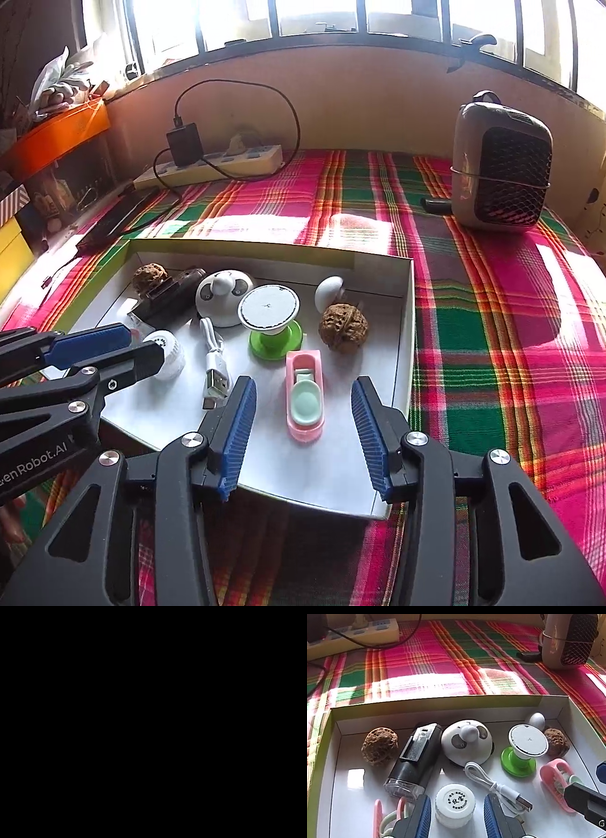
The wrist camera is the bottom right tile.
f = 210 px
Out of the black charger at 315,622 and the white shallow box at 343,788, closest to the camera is the white shallow box.
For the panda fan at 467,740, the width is 4 centimetres.
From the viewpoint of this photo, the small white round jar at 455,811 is 13 centimetres away.
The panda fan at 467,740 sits 17 centimetres from the camera.
